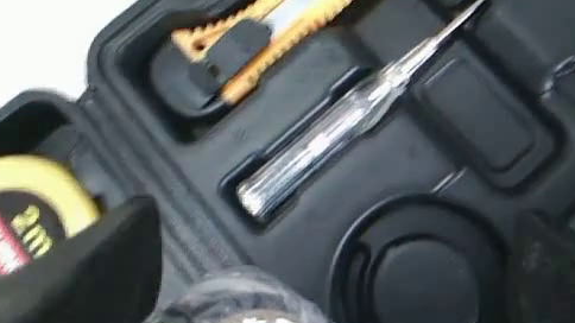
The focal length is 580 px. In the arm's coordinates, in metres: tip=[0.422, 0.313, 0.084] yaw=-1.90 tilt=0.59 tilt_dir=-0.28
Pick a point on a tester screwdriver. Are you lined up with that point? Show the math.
Tester screwdriver: pixel (383, 92)
Going straight down, the gripper lands at: (328, 255)
Offset right in the picture ≈ 0.019 m
Offset up in the picture ≈ 0.057 m
Picture right, in the arm's axes = (cos(yaw), sin(yaw)) = (cos(-1.90), sin(-1.90)) = (-0.323, -0.946)
Picture up, in the arm's axes = (-sin(yaw), cos(yaw)) = (0.946, -0.323)
Move = offset right × picture right + offset up × picture up = 0.019 × (-0.323, -0.946) + 0.057 × (0.946, -0.323) = (0.048, -0.036) m
New position = tip + move = (0.422, 0.313) + (0.048, -0.036) = (0.470, 0.277) m
Distance to move = √(0.048² + (-0.036)²) = 0.060 m
Lined up (within 0.02 m)? 0.060 ≥ 0.02, so no
